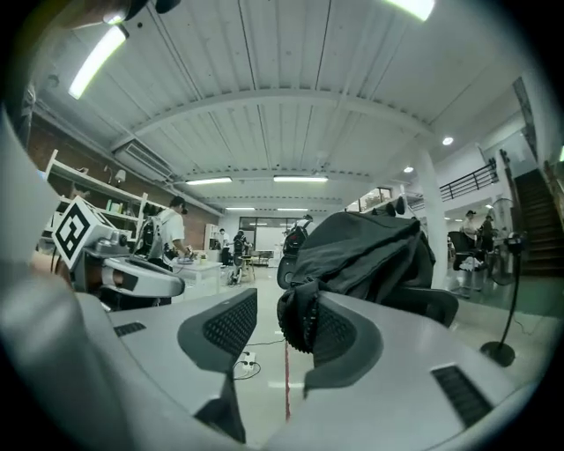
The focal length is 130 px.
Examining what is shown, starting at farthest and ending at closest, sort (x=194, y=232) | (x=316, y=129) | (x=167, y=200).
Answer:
(x=194, y=232)
(x=167, y=200)
(x=316, y=129)

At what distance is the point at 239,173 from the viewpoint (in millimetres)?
3194

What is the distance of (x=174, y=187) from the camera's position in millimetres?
3412

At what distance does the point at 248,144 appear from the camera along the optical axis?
2.262 m

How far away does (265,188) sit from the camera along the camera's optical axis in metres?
4.181

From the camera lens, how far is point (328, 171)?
123.16 inches

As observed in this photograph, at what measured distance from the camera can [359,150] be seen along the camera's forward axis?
221.1 cm

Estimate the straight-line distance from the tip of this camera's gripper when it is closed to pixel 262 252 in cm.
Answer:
473.1

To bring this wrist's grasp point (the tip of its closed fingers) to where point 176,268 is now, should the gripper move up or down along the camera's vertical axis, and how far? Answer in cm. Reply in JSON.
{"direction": "down", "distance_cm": 55.7}

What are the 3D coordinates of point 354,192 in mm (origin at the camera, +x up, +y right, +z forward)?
(986, 2377, 3945)

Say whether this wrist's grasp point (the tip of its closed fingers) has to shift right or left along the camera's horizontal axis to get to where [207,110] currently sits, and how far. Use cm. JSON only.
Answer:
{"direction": "left", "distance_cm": 93.4}

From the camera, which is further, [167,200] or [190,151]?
[167,200]

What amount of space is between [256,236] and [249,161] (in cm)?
265.9

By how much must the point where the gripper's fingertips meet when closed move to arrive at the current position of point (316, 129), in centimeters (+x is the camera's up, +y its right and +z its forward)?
(157.0, 58.0, 174.8)

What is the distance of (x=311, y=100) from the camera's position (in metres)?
1.196

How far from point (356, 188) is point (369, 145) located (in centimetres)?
189.8

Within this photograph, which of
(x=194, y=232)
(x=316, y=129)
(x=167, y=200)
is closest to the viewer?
(x=316, y=129)

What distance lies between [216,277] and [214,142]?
7.894 ft

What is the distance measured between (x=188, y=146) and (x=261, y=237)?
348.7cm

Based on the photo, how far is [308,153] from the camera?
8.222 ft

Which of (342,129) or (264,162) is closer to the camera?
(342,129)

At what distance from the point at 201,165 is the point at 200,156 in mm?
392

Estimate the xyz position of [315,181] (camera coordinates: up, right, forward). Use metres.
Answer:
(0.922, 0.761, 2.806)

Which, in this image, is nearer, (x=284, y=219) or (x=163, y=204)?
(x=163, y=204)

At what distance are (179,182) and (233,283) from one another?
311.2cm

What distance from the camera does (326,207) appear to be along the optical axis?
4.549m

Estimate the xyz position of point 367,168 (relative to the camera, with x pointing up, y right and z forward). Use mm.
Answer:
(1333, 2127, 2806)
